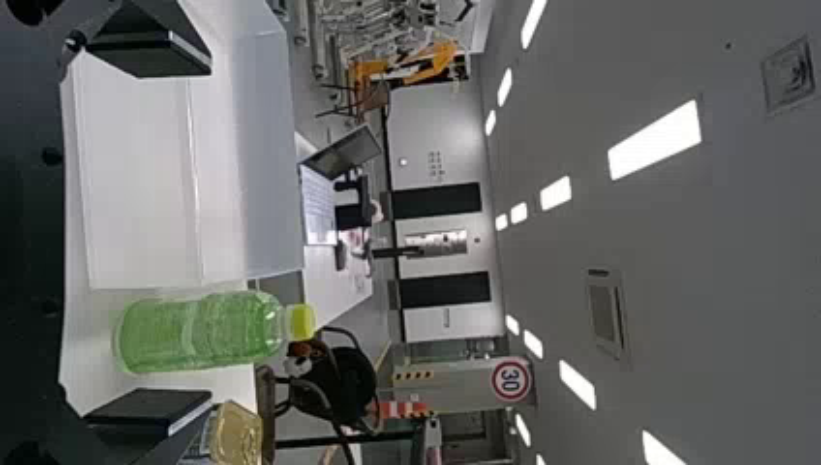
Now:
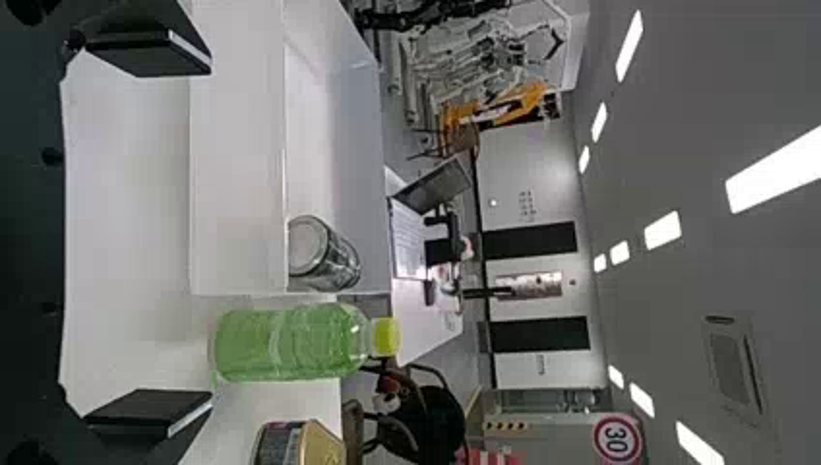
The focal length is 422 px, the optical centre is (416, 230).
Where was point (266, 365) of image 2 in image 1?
[179, 356]
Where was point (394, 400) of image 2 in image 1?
[305, 362]
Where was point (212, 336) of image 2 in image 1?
[116, 330]
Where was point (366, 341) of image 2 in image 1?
[282, 327]
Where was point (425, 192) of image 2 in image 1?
[335, 157]
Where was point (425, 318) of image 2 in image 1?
[335, 283]
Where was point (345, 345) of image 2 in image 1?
[261, 332]
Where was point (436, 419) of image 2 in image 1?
[348, 378]
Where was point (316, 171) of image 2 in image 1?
[221, 147]
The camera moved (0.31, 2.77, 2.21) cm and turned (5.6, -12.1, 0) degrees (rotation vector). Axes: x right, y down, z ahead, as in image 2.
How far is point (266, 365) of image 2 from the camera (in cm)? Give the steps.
Match in image 1: (179, 356)
Lens distortion: small
Without the rotation = (179, 356) rotated by (-5.6, 12.1, 0) degrees = (280, 389)
Parallax in y = 389 − 365 = 24 px
Pixels from centre = 389 − 230 = 159 px
Depth = (focal length × move down − pixels from centre × move ahead) ÷ parallax = (422 × 2.77 − 159 × 2.21) ÷ 24 = (1168.94 − 351.39) ÷ 24 = 817.55 ÷ 24 = 34.1 cm
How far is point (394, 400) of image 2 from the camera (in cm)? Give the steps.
Match in image 1: (305, 362)
Lens distortion: small
Without the rotation = (305, 362) rotated by (-5.6, 12.1, 0) degrees = (394, 404)
Parallax in y = 404 − 400 = 4 px, too small to triangulate
Estimated depth ≈ 166.3 cm
